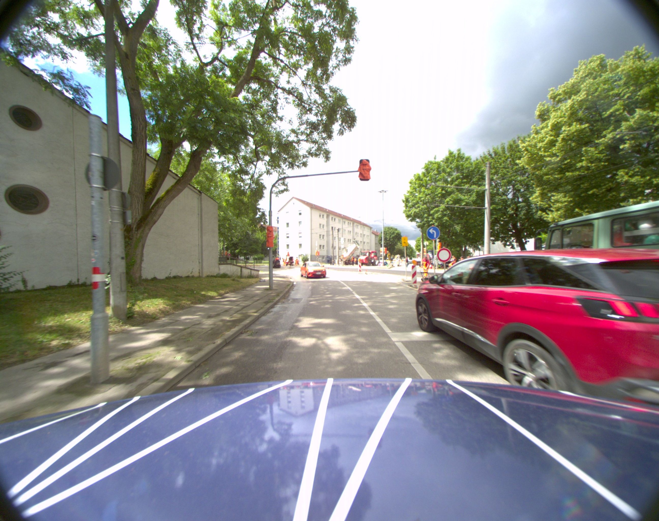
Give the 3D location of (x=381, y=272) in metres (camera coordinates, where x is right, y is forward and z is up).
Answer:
(5.73, 26.00, -1.06)

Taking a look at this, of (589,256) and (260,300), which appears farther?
(260,300)

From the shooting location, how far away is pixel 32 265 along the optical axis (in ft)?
23.3

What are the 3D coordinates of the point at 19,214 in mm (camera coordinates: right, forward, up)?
(-9331, 6929, 1446)

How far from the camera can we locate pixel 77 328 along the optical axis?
4683 millimetres

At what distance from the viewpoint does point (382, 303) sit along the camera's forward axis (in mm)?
9057

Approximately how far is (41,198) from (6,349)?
638 centimetres

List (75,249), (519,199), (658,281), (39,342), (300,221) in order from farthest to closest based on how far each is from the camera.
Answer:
(300,221), (519,199), (75,249), (39,342), (658,281)

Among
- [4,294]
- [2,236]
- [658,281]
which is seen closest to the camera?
[658,281]

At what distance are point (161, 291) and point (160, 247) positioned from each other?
12.2ft

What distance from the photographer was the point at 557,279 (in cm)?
214

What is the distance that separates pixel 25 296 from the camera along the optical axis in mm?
6863

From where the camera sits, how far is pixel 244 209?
13755mm

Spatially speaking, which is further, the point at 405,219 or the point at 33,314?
the point at 405,219

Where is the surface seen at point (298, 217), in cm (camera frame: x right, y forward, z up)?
(-808, 5793, 1137)

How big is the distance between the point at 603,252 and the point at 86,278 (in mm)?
14322

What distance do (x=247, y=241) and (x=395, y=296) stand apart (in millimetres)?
61237

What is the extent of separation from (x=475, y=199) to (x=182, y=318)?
91.3ft

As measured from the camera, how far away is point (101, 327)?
4838 millimetres

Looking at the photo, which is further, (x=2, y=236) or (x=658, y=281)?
(x=2, y=236)

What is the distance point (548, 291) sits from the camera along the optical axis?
2382 millimetres

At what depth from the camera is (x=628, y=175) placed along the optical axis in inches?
508

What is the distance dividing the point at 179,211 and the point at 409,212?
84.8 feet
